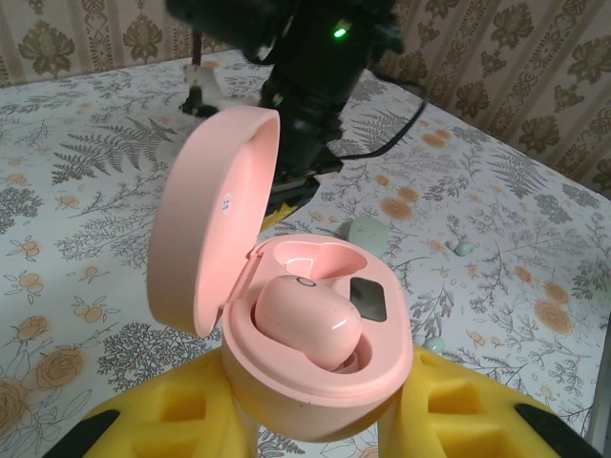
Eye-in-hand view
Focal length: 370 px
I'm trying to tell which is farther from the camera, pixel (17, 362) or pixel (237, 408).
Between pixel (17, 362) and pixel (237, 408), the greater distance from the camera belongs to pixel (17, 362).
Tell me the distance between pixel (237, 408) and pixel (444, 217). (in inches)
A straight line from pixel (237, 408) to pixel (444, 217) would be 17.6 inches long.
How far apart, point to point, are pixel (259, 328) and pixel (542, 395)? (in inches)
The distance separating pixel (259, 328) and pixel (542, 395) is roughly 13.7 inches.
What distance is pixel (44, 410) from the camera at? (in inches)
The image puts pixel (44, 410) at a depth of 9.1 inches.
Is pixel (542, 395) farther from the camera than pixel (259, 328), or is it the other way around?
Comparing pixel (542, 395) with pixel (259, 328), the object at greater depth is pixel (542, 395).
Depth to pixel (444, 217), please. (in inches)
Relative to the camera, pixel (444, 217) sits at a depth of 18.5 inches.
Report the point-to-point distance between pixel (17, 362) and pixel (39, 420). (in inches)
The distance of pixel (17, 362) from pixel (39, 420) is about 1.8 inches.
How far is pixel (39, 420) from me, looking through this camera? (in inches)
From the viewpoint of this photo, pixel (39, 420) is 9.0 inches away.
